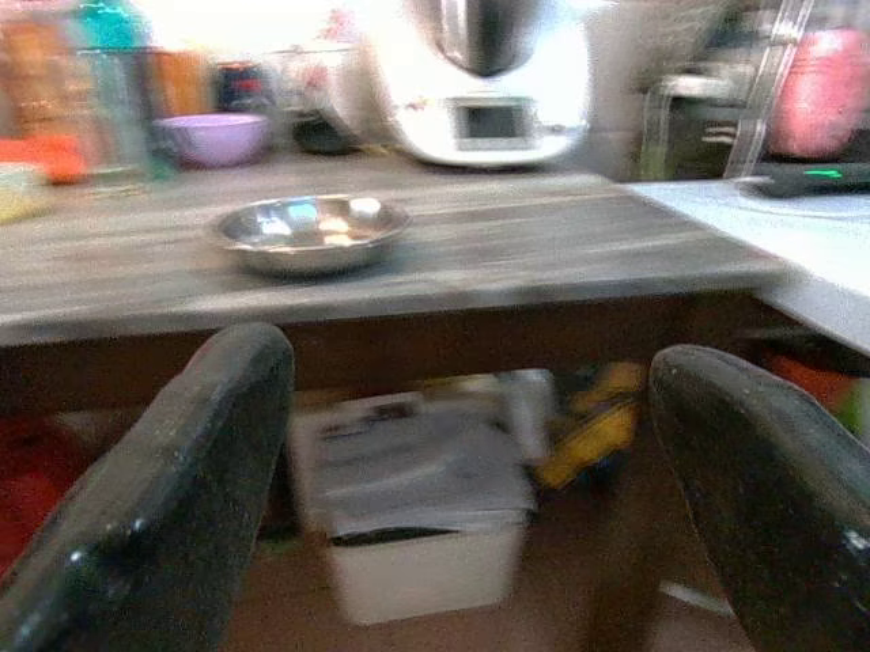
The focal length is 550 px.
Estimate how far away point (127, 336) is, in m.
0.363
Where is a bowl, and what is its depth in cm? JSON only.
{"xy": [294, 237], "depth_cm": 46.3}
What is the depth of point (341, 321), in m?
0.390
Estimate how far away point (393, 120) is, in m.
0.751
